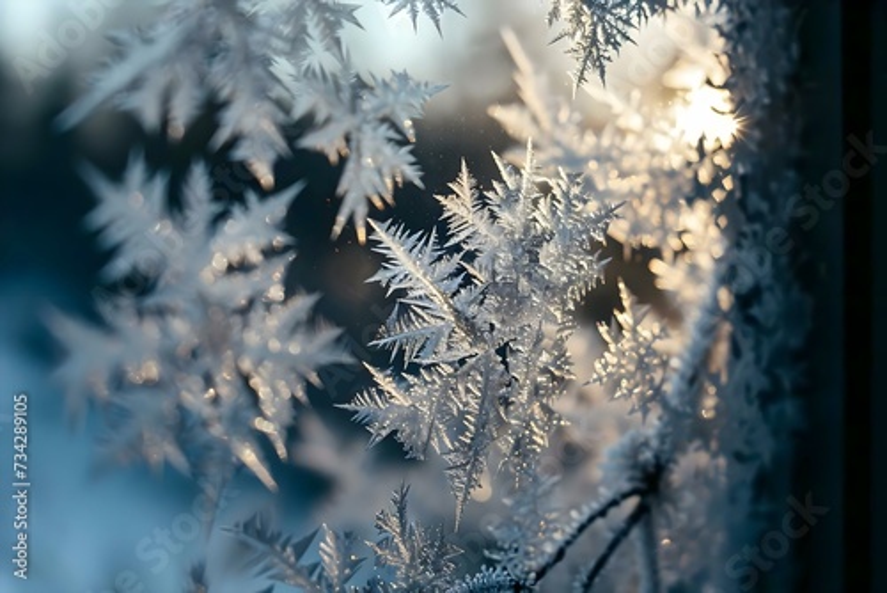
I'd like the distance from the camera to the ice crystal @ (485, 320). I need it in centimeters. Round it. Around 17 centimeters.
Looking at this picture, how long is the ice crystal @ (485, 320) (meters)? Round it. close to 0.04 meters
